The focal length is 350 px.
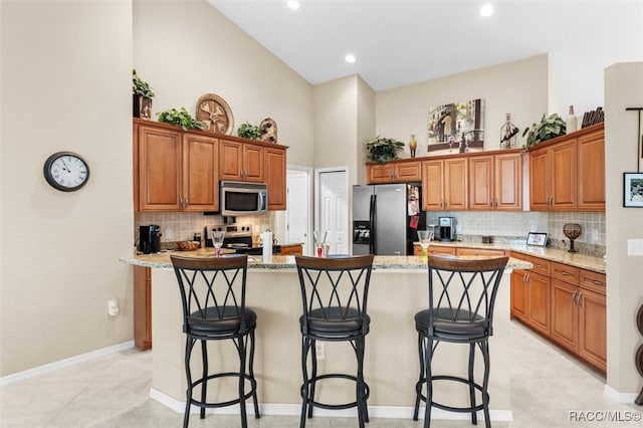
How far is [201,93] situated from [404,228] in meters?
3.43

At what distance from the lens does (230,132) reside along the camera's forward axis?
194 inches

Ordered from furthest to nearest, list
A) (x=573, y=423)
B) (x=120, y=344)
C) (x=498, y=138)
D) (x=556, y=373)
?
(x=498, y=138)
(x=120, y=344)
(x=556, y=373)
(x=573, y=423)

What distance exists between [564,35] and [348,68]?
289 centimetres

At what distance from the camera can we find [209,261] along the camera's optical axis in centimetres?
204

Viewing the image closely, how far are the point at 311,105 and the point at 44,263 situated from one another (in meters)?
4.61

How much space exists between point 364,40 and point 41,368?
17.2 ft

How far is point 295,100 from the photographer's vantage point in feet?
19.9

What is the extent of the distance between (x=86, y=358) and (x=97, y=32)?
3187mm

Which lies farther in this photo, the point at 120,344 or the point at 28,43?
the point at 120,344

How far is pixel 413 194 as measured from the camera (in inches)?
214

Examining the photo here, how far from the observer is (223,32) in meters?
5.00

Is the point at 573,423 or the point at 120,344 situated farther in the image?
the point at 120,344

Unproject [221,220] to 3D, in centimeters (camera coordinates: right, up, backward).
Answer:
(-140, -9, -493)

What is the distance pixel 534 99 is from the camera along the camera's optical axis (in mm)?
4941

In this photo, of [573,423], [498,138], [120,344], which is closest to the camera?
[573,423]

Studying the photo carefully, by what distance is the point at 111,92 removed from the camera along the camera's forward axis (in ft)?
11.7

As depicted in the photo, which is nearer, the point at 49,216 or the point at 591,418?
the point at 591,418

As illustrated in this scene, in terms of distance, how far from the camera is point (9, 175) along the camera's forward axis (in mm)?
2949

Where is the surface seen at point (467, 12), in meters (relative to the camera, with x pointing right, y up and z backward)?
(1.72, 2.37, -4.15)

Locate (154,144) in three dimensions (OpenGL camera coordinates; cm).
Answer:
(-183, 76, -386)

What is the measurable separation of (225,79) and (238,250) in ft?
8.12

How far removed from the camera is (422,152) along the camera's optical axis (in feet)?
19.4
